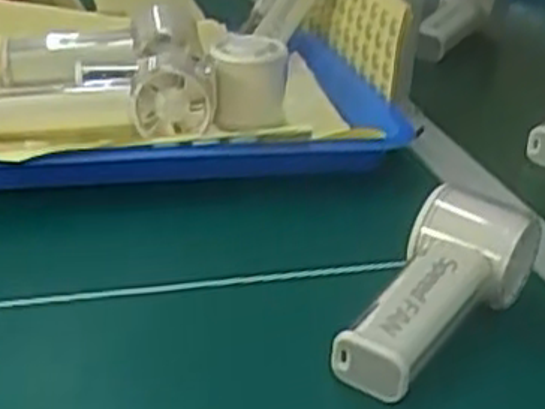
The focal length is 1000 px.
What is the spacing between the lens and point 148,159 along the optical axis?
0.645 metres

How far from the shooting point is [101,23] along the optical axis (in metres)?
0.836

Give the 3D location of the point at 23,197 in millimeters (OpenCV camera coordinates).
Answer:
(-158, -5, 637)

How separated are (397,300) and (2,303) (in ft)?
0.681

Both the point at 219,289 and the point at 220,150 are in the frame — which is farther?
the point at 220,150

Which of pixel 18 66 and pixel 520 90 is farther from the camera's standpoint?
pixel 520 90

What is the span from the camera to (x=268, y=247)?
60.3cm

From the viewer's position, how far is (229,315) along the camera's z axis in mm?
583

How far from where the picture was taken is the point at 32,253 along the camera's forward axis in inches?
22.60

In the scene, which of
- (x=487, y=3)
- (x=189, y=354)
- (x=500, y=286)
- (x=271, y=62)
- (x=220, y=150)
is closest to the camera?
(x=500, y=286)

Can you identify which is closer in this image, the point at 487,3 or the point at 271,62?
the point at 271,62

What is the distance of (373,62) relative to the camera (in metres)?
0.878

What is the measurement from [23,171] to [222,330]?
161mm

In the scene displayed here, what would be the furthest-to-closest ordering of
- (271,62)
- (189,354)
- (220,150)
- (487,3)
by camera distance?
1. (487,3)
2. (271,62)
3. (220,150)
4. (189,354)

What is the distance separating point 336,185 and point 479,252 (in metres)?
0.174

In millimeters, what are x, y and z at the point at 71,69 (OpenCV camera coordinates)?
(-147, -99, 736)

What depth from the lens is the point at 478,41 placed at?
1.034 m

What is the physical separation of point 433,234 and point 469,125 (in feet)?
1.804

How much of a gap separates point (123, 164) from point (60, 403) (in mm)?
153

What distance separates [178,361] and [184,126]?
168mm

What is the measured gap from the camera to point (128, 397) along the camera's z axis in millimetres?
614

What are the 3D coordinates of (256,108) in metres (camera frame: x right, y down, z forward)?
(-0.012, -0.074, 0.776)

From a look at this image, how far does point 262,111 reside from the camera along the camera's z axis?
0.785 meters
